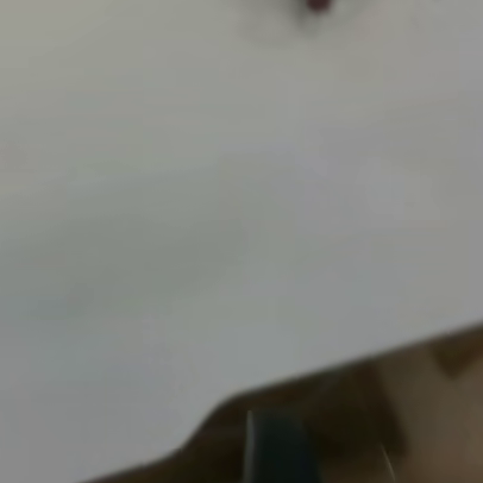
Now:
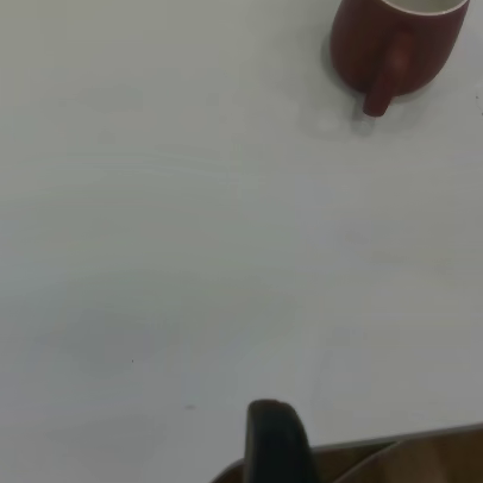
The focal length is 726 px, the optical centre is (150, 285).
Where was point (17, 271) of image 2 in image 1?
out of view
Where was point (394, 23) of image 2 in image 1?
out of view
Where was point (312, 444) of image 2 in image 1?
[297, 369]
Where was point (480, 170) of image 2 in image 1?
[435, 59]
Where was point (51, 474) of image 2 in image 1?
[40, 439]
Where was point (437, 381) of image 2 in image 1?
[414, 286]
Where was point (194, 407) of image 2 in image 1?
[174, 350]
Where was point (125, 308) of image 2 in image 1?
[90, 260]
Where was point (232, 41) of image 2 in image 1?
out of view
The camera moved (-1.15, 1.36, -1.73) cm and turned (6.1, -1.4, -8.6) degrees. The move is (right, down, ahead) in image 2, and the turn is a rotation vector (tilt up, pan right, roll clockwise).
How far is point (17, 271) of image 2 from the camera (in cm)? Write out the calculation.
In image 1: out of view, so can't triangulate
Depth ~ 50.6 cm
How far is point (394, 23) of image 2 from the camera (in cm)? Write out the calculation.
In image 1: out of view, so can't triangulate
Depth ~ 50.4 cm
